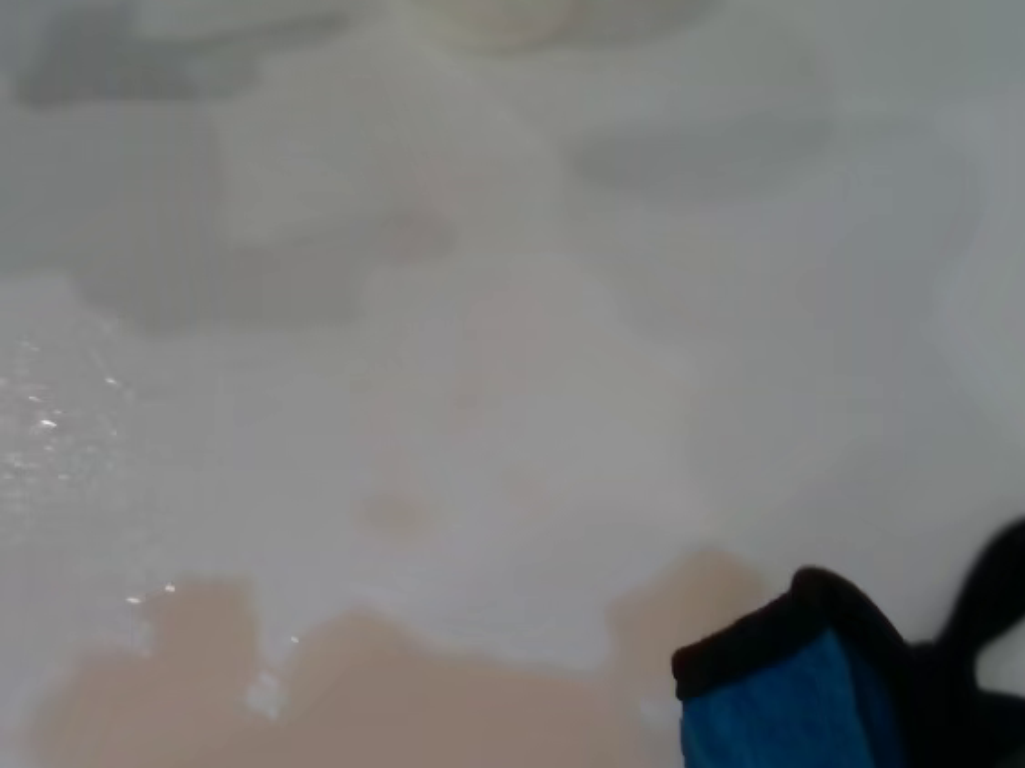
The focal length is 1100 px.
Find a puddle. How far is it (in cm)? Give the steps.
Pixel: (394, 737)
Endpoints: (27, 733), (665, 696)
Apparent size = sqrt((665 - 27)**2 + (733 - 696)**2) = 639 px
Actual size ~ 13.1 cm
Depth = focal length * actual size / apparent size = 1100 * 13.1 / 639 = 22.6 cm
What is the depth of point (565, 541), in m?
0.25
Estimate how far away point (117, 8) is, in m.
0.31
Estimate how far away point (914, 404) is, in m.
0.27
